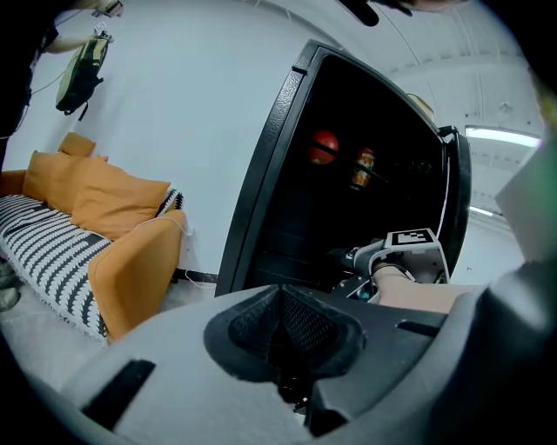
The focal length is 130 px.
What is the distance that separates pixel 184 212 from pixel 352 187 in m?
0.857

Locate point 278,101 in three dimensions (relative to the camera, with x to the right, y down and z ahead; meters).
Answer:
(0.000, -0.138, 0.118)

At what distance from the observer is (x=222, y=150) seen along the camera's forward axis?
2.166 ft

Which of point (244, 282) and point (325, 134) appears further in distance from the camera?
point (325, 134)

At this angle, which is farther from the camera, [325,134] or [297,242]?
[297,242]

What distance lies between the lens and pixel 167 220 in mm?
494

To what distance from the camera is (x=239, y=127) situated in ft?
2.123

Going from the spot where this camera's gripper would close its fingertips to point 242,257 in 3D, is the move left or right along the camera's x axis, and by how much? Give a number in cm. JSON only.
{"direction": "left", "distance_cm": 4.9}

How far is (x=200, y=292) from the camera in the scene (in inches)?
30.14

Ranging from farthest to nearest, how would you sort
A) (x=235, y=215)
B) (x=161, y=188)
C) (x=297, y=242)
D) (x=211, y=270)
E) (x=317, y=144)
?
(x=211, y=270)
(x=161, y=188)
(x=297, y=242)
(x=317, y=144)
(x=235, y=215)

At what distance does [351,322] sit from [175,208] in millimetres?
899

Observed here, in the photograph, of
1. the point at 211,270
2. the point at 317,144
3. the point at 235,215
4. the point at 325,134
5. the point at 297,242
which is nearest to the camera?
the point at 235,215

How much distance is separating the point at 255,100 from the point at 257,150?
0.835 m

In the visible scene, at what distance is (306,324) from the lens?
7.5 centimetres

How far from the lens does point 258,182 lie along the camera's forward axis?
0.432 feet

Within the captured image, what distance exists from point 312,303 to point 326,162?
0.917 feet

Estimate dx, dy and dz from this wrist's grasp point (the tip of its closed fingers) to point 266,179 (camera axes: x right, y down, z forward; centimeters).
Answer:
(-2.0, -9.7, 2.1)

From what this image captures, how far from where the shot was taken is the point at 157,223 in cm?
40.7

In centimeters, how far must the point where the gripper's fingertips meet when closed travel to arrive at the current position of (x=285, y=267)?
36.0

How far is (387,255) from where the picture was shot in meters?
0.149

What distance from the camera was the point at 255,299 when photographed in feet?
0.269

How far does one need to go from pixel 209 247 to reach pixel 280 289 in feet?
2.724

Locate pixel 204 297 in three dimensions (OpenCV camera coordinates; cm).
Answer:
(-50.0, 51.1, 73.9)

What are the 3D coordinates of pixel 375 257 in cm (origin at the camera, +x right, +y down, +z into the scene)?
(13.1, 4.9, 15.1)

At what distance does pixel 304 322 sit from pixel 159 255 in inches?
23.19

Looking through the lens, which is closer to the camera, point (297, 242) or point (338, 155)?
point (338, 155)

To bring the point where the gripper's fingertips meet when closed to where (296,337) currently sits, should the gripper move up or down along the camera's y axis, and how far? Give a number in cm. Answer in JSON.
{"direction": "down", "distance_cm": 4.1}
